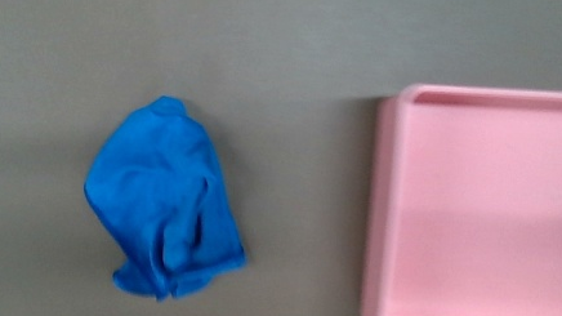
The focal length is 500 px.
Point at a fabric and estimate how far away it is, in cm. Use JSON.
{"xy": [154, 185], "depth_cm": 44.6}
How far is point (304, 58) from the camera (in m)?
0.439
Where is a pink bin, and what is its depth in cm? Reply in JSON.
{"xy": [518, 259], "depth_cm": 48.1}
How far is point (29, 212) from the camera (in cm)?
47.2
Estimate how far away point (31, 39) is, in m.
0.435
